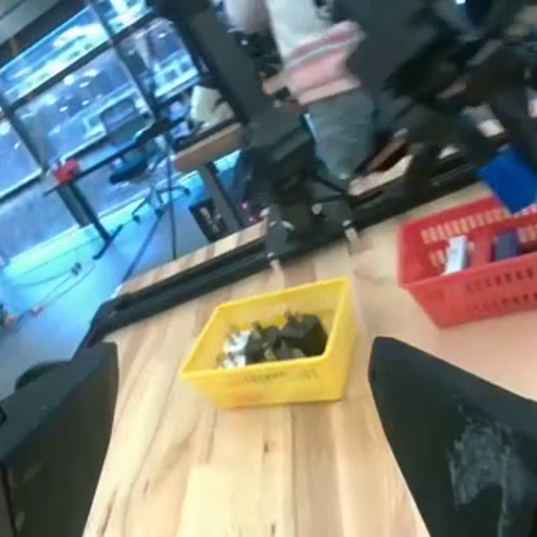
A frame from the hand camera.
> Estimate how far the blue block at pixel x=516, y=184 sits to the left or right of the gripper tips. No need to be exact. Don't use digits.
Seven inches to the right.
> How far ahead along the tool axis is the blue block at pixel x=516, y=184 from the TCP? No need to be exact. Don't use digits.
Eight inches.
